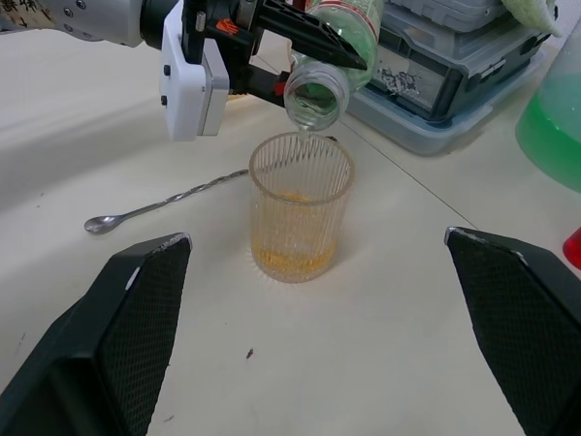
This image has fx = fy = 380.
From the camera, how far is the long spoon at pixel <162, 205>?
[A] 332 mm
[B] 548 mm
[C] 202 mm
[A] 332 mm

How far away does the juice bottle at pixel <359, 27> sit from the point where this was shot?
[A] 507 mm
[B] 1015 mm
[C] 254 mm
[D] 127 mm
[C] 254 mm

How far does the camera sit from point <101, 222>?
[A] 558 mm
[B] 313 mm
[B] 313 mm

